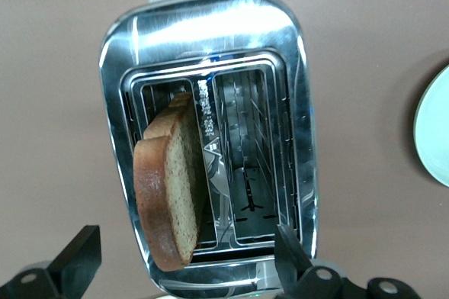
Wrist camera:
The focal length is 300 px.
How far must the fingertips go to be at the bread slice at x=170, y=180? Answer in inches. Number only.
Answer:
1.5
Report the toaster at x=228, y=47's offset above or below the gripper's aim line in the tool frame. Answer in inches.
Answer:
up: 4.2
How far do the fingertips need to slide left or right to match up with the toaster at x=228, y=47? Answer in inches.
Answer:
right: 1.0
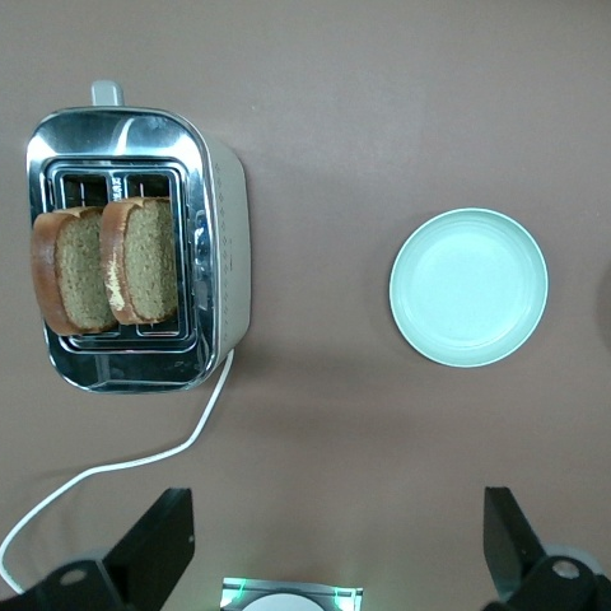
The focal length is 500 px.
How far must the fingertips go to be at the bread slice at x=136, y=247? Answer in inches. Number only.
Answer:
12.3
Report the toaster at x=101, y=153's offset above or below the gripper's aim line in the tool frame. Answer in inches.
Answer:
up: 6.7
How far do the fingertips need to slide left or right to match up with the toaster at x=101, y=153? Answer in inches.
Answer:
left: 8.4
